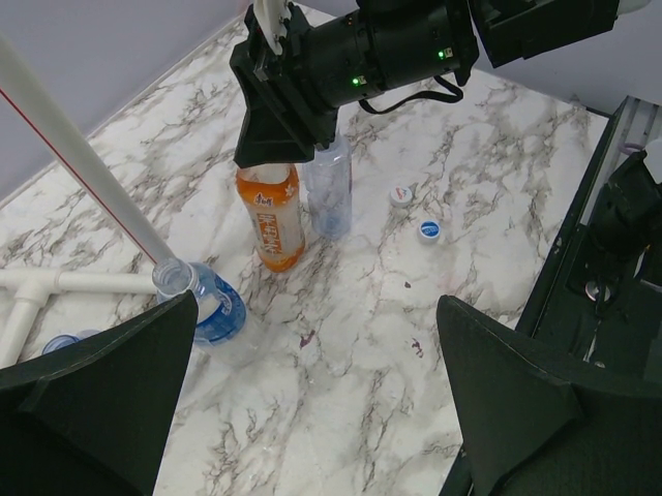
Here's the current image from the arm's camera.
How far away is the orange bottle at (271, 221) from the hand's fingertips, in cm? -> About 30.2 cm.
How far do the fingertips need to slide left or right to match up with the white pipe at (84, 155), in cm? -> Left by 17.9 cm.
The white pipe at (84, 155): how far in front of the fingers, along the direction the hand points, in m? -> About 0.166 m.
